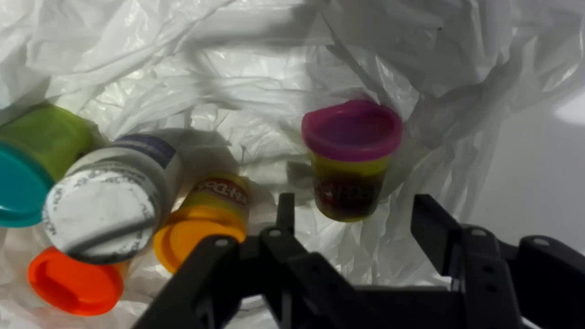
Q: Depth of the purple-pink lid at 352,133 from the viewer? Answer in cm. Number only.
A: 16.2
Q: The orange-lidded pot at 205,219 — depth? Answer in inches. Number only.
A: 6.7
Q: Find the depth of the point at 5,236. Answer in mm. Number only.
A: 194
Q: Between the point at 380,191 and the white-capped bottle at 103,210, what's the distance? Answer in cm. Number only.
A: 14.5
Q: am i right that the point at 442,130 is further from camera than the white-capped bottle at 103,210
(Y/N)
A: Y
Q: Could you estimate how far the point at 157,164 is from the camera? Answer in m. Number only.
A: 0.159
